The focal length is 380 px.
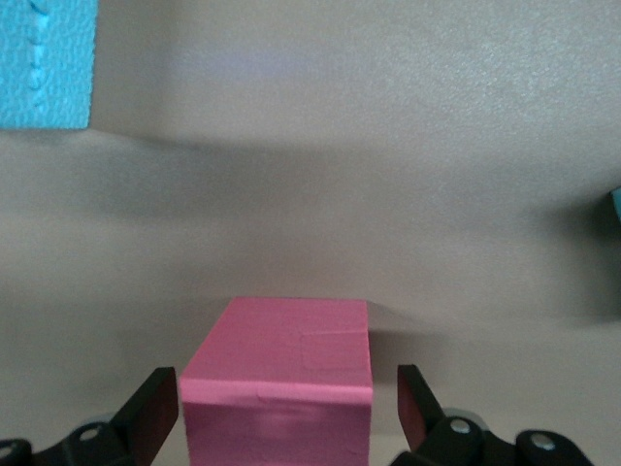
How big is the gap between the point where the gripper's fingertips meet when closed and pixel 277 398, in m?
0.06

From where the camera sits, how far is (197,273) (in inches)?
6.55

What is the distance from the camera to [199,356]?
0.12 m

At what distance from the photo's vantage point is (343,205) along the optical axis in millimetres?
153

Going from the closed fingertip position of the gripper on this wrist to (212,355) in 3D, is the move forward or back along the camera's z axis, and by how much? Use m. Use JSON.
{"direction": "back", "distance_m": 0.044}

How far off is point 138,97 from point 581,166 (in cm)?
17.3

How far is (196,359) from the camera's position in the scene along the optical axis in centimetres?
11.7

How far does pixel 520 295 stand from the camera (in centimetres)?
15.7

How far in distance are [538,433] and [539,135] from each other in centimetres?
10.2

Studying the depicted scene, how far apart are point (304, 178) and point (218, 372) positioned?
0.08 meters

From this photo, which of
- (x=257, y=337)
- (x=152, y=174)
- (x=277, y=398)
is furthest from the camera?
(x=152, y=174)

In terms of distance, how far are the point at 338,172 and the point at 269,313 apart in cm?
6.3

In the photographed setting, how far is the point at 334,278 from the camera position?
0.531 feet

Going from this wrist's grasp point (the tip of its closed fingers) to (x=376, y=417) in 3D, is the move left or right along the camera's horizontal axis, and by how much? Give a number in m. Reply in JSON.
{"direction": "right", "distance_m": 0.042}

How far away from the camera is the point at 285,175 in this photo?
0.15m

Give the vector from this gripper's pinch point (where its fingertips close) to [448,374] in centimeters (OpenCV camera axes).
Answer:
(7.3, 0.4, 0.6)

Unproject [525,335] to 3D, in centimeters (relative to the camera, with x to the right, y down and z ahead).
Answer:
(9.2, 4.4, 16.2)

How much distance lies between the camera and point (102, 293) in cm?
17.3

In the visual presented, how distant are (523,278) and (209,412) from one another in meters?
0.13

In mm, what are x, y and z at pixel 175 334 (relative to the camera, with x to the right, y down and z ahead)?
(-65, 47, 176)

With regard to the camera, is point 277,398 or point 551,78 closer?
point 277,398

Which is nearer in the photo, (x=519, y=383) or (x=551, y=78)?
(x=551, y=78)

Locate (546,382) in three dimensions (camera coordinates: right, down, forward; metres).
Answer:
(0.105, 0.066, 0.167)

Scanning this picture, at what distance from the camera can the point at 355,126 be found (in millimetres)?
144

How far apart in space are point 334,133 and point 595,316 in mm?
134

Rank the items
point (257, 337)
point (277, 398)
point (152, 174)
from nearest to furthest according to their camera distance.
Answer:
point (277, 398) < point (257, 337) < point (152, 174)
